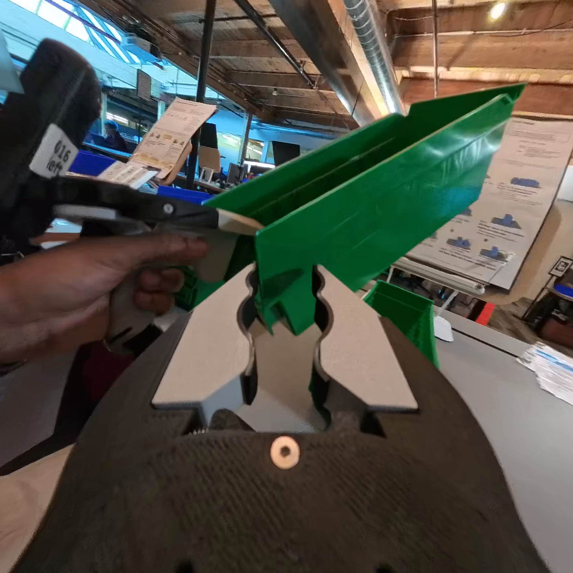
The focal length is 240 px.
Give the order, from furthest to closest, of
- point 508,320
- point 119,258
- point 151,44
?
point 151,44 → point 508,320 → point 119,258

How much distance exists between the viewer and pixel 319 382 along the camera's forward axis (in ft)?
0.249

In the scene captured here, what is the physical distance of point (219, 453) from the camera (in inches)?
1.95

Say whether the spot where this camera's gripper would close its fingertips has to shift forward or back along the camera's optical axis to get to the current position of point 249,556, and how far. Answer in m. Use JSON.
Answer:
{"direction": "back", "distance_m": 0.115}

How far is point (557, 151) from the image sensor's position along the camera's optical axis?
51.9 centimetres

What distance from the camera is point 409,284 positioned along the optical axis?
3.692 m

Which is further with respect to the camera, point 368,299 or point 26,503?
point 368,299

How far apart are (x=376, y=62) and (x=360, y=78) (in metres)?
1.130

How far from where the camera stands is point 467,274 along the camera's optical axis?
50.1cm

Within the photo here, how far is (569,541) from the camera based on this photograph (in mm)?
214

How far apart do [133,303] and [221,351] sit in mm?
142

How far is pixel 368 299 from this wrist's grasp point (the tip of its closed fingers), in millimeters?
302

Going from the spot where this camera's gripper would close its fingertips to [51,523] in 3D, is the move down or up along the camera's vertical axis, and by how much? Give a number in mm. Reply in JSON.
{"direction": "down", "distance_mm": 57}

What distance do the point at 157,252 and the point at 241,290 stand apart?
98 mm

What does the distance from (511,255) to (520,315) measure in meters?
5.268

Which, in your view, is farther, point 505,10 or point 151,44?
point 151,44

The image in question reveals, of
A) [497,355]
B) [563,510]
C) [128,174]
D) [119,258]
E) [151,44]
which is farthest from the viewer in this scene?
[151,44]

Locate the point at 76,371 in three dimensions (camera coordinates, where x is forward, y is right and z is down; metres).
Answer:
(0.592, -0.516, 0.210)

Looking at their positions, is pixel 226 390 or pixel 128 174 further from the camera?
pixel 128 174

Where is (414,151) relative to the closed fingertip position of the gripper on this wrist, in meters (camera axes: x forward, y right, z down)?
(0.013, 0.088, -0.079)

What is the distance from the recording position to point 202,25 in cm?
471.6

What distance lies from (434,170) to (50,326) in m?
0.293

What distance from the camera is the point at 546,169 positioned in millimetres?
508

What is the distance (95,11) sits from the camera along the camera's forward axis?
4.290 m

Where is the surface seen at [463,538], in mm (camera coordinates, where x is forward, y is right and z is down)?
(40, 29, 41)

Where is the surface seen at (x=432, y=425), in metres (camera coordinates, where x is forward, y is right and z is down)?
(0.058, 0.036, 0.034)

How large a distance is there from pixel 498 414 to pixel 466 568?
1.477 feet
